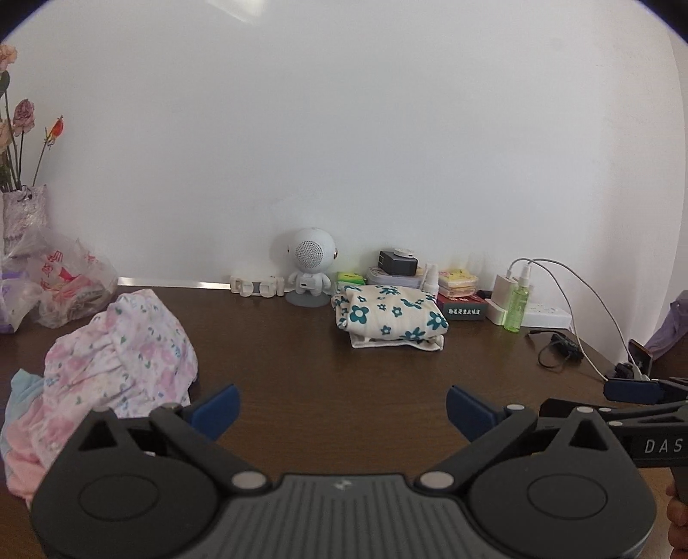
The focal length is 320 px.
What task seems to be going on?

Probably folding cloth or clothes

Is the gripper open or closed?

Open

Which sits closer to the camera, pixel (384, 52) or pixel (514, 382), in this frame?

Pixel (514, 382).

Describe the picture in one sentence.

A gripper with two dark jaws faces a dark brown table holding crumpled pink fabric, a folded floral cloth, a small white robot-like figure and assorted small items against a white wall.

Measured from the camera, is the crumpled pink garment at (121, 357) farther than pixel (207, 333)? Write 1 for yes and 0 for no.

0

